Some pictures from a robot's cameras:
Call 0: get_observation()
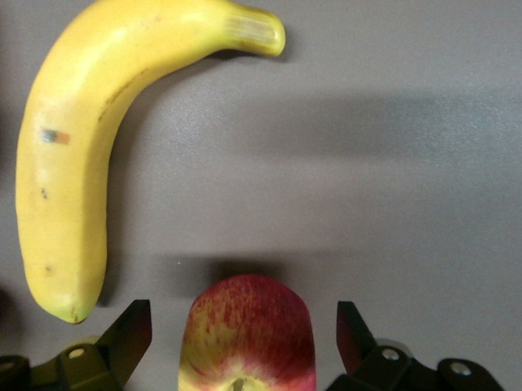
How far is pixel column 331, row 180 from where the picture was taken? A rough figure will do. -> 17cm
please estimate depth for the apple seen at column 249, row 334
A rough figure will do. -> 13cm
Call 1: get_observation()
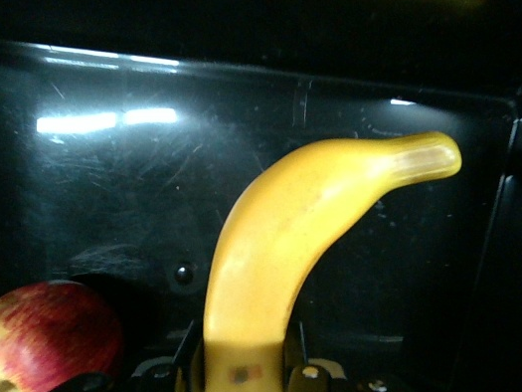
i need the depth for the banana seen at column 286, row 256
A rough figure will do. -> 12cm
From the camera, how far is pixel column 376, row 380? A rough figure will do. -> 11cm
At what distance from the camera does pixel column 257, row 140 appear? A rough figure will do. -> 19cm
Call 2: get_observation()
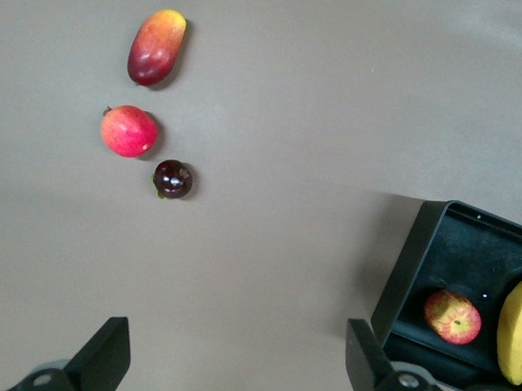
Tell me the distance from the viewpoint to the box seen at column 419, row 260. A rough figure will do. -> 49cm
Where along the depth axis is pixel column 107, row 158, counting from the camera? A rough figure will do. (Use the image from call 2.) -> 61cm
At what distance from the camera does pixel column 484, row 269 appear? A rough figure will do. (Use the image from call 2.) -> 58cm
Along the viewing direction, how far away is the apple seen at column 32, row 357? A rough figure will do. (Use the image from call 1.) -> 15cm
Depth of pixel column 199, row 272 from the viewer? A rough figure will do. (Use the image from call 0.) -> 19cm
